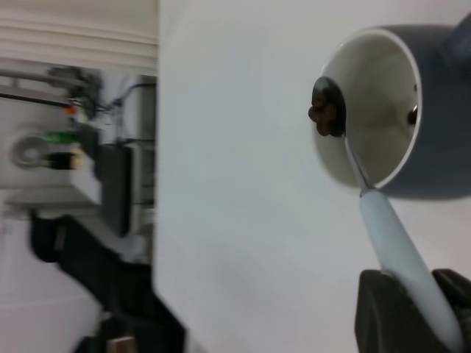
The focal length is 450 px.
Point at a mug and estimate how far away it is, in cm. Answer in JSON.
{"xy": [394, 73], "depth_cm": 21.9}
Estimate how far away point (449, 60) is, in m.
0.189
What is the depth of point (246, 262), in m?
0.502
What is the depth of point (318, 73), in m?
0.382
